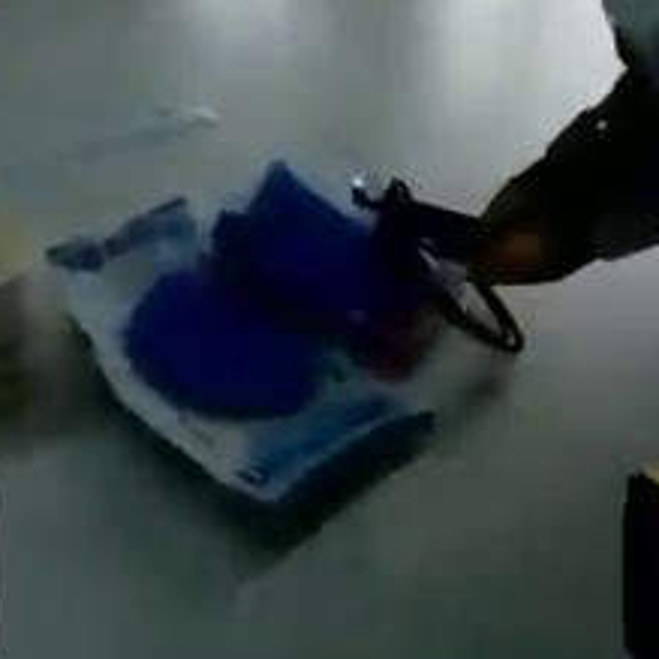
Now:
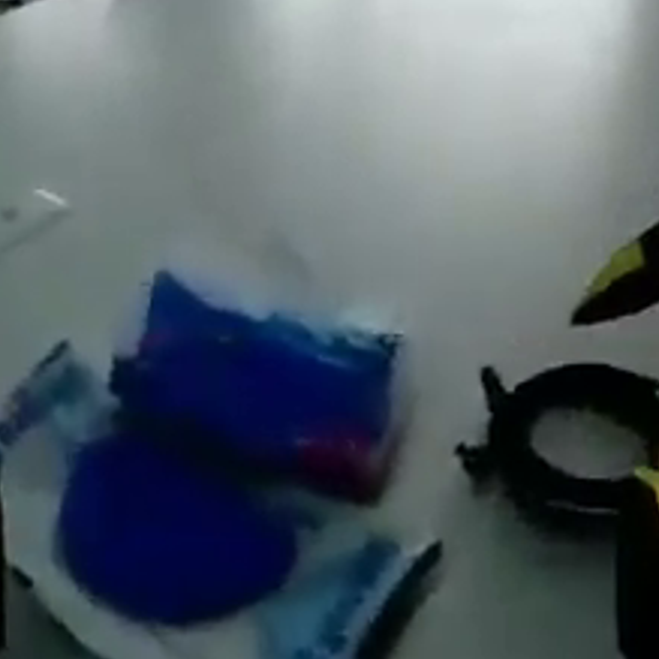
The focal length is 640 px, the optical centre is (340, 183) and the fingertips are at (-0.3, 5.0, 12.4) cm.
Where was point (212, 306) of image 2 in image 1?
[315, 194]
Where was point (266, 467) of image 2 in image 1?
[321, 327]
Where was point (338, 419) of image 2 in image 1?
[385, 308]
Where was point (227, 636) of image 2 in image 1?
[235, 428]
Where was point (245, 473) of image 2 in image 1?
[300, 328]
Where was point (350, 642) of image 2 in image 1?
[325, 451]
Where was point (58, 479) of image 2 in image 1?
[139, 290]
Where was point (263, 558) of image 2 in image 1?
[287, 385]
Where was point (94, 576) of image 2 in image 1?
[146, 361]
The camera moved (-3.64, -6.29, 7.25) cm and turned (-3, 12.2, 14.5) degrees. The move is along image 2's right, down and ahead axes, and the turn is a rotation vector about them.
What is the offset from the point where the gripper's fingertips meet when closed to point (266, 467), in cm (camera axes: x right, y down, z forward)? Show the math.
Match in image 1: (321, 327)
Lens distortion: too large to triangulate
Estimated depth ≈ 28.3 cm
Right of the camera ≈ -3.5 cm
Down from the camera ≈ 13.6 cm
From the fingertips = (right, down, depth) - fingertips = (-3.5, 13.6, 28.3) - (-0.3, 5.0, 12.4) = (-3.2, 8.6, 15.9) cm
Would closing now pinch that exact spot? no
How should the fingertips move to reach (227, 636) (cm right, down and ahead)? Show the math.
Match in image 1: (235, 428)
Lens distortion: too large to triangulate
Estimated depth ≈ 21.2 cm
Right of the camera ≈ -4.6 cm
Down from the camera ≈ 18.6 cm
From the fingertips = (right, down, depth) - fingertips = (-4.6, 18.6, 21.2) - (-0.3, 5.0, 12.4) = (-4.3, 13.6, 8.8) cm
Would closing now pinch that exact spot? no
